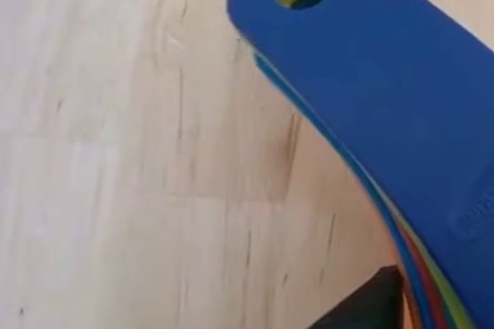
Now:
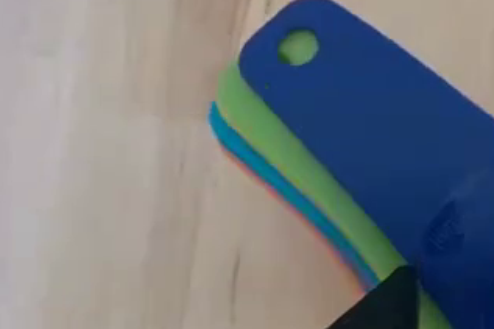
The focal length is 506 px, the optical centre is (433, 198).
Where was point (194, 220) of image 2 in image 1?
[266, 310]
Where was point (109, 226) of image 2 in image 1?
[167, 327]
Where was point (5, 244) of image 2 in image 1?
out of view
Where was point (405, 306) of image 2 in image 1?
on the gripper
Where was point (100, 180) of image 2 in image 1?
[153, 272]
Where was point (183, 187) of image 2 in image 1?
[251, 272]
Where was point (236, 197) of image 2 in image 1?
[312, 277]
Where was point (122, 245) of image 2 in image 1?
out of view
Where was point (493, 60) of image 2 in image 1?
out of view
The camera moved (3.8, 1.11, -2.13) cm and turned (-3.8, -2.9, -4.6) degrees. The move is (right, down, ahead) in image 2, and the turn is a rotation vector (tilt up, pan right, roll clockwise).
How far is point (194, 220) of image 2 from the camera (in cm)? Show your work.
Same point in image 1: (266, 310)
Lens distortion: small
Without the rotation = (266, 310) rotated by (3.8, 2.9, 4.6) degrees = (289, 262)
Parallax in x = 289 - 194 = 95 px
Pixels from centre = 289 - 433 = -144 px
Depth = (focal length * move right - pixels from centre * move ahead) / parallax = (506 * 3.8 - (-144) * (-2.13)) / 95 = (1922.8 - 306.72) / 95 = 1616.08 / 95 = 17.0 cm
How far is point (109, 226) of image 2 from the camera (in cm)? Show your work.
Same point in image 1: (167, 327)
Lens distortion: small
Without the rotation = (167, 327) rotated by (3.8, 2.9, 4.6) degrees = (194, 269)
Parallax in x = 194 - 109 = 85 px
Pixels from centre = 194 - 433 = -239 px
Depth = (focal length * move right - pixels from centre * move ahead) / parallax = (506 * 3.8 - (-239) * (-2.13)) / 85 = (1922.8 - 509.07) / 85 = 1413.73 / 85 = 16.6 cm
